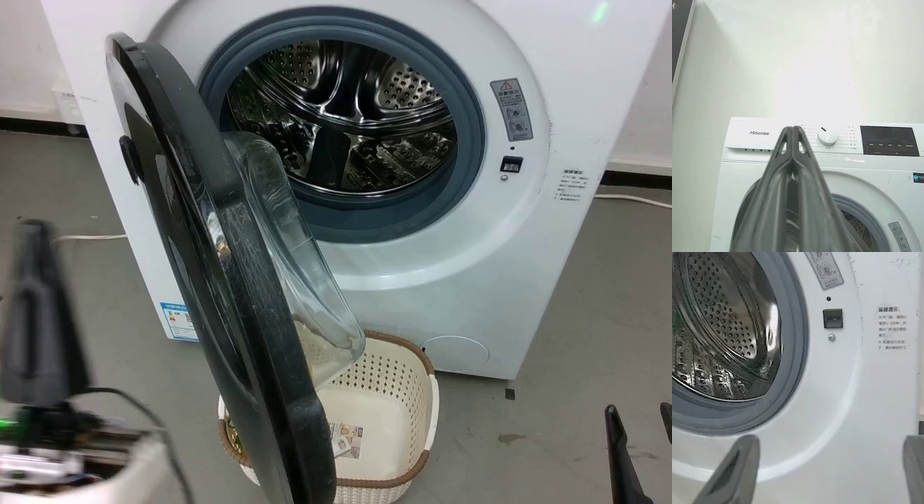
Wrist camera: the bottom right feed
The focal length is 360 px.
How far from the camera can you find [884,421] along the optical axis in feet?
1.403

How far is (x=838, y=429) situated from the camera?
0.454 m

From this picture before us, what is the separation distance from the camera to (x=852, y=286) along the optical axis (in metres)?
0.397

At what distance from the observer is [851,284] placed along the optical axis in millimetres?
397

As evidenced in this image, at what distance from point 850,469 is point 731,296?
527 mm

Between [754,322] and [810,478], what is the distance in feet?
1.499

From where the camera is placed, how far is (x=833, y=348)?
17.08 inches

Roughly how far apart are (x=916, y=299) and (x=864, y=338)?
66 millimetres

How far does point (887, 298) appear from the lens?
37.4 centimetres

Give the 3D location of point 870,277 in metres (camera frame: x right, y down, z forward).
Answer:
(0.072, -0.100, 0.372)

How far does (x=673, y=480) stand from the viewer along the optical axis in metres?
0.591

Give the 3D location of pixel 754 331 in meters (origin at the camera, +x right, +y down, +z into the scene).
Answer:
(-0.099, -0.106, 0.863)

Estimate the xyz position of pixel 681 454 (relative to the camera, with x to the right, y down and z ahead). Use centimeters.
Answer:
(-19.0, 12.4, 58.5)

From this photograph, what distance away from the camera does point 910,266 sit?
356 millimetres

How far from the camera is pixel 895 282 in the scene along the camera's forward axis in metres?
0.366

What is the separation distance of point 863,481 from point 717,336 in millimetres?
558
